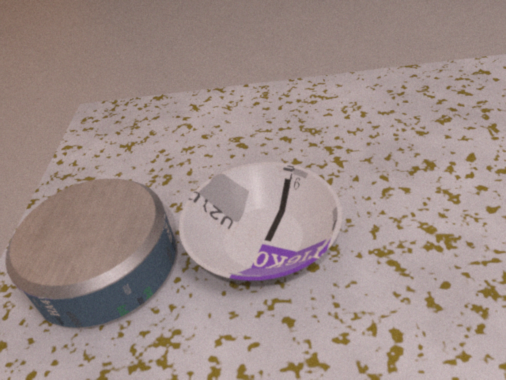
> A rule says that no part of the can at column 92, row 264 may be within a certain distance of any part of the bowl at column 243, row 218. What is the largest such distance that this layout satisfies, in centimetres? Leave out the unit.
0.6
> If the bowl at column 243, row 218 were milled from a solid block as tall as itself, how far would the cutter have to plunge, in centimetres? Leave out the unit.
1.9
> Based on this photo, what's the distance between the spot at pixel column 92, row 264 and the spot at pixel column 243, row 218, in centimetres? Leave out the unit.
9.2
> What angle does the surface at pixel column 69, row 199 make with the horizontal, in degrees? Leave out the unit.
0
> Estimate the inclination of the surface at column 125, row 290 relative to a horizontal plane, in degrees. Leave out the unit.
90
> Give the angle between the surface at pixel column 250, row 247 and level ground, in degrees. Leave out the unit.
0
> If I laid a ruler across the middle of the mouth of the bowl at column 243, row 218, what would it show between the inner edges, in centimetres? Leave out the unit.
8.5
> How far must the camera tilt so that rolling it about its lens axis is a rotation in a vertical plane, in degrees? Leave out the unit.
42
